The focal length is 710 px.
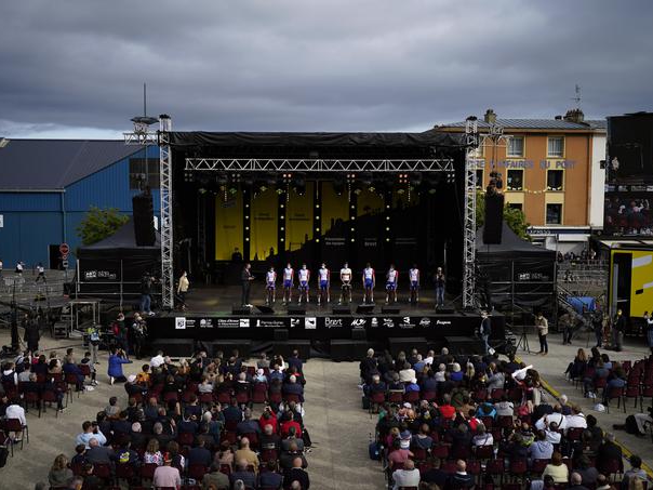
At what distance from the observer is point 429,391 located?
1436cm

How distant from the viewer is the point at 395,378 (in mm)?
14701

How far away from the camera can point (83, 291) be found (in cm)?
2297

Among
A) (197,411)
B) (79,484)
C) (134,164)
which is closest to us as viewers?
(79,484)

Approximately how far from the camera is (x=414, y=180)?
75.2ft

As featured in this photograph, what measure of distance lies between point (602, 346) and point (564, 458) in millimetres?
11904

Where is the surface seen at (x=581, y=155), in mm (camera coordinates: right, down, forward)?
(16564, -5837, 45881)

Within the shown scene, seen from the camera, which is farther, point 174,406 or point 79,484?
point 174,406

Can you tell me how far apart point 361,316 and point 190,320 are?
5.00 m

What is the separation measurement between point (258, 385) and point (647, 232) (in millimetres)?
29004

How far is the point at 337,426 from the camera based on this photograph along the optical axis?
565 inches

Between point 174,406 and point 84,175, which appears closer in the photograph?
point 174,406

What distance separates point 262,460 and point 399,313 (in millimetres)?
10805

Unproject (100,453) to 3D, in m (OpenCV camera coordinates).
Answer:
(-3.35, 3.08, 10.43)

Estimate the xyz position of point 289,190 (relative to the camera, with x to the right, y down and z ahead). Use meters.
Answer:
(-1.51, -2.19, 28.55)

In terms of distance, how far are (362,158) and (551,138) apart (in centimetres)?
2488

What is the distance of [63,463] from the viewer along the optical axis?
31.0ft

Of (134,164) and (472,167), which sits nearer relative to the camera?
(472,167)

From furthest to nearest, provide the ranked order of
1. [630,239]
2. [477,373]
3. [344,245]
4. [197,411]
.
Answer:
[630,239], [344,245], [477,373], [197,411]

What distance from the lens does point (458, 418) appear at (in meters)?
11.6

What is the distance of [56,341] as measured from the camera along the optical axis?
887 inches

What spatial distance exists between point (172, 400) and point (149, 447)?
89.7 inches

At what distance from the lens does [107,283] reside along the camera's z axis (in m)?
22.9
